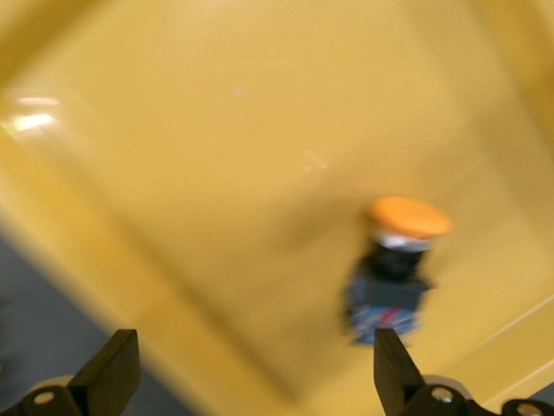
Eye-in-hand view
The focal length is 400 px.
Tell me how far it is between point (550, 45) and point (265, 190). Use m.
Around 0.151 meters.
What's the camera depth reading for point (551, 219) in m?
Around 0.235 meters.
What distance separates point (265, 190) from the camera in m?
Around 0.218 meters.
